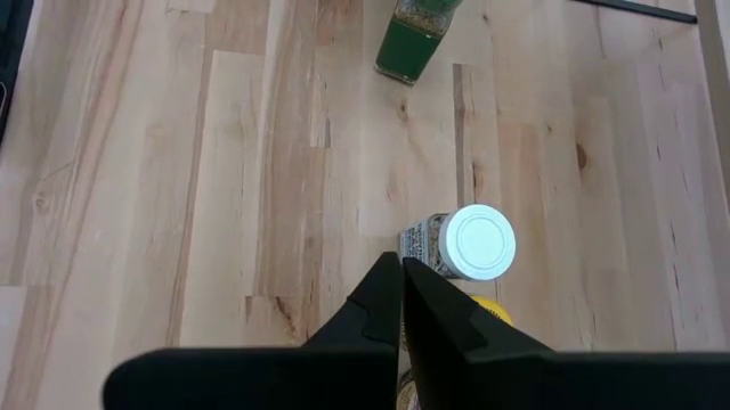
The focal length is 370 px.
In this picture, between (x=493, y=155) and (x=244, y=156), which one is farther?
(x=493, y=155)

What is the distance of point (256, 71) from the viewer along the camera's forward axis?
0.32 metres

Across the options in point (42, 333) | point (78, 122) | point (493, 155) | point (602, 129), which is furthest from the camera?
point (602, 129)

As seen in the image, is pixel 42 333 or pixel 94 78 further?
pixel 94 78

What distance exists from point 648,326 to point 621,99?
0.768 feet

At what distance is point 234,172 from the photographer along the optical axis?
0.995 ft

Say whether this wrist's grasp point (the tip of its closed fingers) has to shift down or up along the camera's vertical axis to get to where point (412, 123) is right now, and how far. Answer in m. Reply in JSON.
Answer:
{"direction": "up", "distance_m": 0.097}

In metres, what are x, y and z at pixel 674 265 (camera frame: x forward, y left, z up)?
(0.366, -0.308, -0.057)

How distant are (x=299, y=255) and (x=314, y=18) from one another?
0.22m

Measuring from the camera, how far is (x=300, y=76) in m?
0.33

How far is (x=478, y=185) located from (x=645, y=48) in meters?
0.28

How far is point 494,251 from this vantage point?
0.709 ft

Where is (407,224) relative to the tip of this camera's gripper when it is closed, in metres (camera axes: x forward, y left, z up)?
(0.213, -0.026, 0.004)

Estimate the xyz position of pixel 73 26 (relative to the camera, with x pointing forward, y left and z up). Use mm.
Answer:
(302, 241, 150)

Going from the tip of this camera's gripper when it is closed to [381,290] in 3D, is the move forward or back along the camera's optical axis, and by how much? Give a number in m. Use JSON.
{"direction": "back", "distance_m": 0.029}

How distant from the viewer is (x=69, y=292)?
0.867 feet

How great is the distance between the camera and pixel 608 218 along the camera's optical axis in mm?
362

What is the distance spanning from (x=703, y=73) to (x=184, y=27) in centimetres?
55.8

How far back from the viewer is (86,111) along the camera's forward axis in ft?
0.95

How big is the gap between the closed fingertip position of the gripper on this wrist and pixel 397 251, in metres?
0.21

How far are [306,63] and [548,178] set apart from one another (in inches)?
9.99

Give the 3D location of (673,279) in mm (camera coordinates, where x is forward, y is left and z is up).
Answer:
(362, -304, -70)

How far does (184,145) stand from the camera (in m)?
0.30

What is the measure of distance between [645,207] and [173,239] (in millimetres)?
441

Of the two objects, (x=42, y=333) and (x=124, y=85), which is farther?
(x=124, y=85)

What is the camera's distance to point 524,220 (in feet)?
1.13

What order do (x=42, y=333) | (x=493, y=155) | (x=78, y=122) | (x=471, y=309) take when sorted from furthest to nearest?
(x=493, y=155) > (x=78, y=122) > (x=42, y=333) > (x=471, y=309)
